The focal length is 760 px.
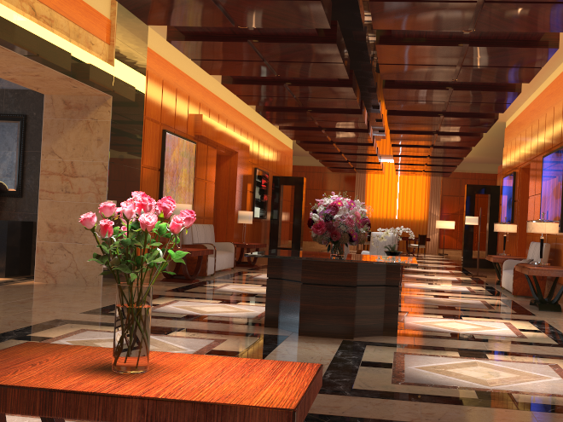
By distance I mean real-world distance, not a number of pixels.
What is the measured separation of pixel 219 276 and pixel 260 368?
1135 cm

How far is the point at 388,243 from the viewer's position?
14829 mm

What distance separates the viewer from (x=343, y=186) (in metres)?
34.7

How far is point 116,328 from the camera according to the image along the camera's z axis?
97.5 inches

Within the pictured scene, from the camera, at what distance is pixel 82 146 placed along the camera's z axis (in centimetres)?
1101

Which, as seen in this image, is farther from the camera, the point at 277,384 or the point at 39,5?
the point at 39,5

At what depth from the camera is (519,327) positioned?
850 centimetres

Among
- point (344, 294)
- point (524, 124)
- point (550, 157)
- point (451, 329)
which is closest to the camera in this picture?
point (344, 294)

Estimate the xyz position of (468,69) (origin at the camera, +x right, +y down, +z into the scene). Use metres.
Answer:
(2.56, -1.94, 10.30)

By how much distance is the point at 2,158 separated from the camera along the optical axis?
485 inches

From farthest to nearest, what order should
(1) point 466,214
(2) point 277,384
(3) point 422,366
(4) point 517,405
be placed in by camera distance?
(1) point 466,214 → (3) point 422,366 → (4) point 517,405 → (2) point 277,384

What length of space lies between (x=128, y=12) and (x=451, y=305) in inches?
253

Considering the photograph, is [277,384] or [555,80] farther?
[555,80]

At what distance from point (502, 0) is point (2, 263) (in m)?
8.10

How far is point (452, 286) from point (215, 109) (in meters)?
6.55

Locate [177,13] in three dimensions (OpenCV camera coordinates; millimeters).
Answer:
(-1140, -2162, 8320)

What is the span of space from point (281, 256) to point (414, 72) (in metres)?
4.84

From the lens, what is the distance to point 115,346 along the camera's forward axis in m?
2.47

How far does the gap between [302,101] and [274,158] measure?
10789 millimetres

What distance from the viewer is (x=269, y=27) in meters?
9.08

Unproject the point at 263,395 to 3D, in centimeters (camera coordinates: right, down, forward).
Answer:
(-5, 55, 225)

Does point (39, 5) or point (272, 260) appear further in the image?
point (39, 5)

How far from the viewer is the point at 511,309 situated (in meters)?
10.6
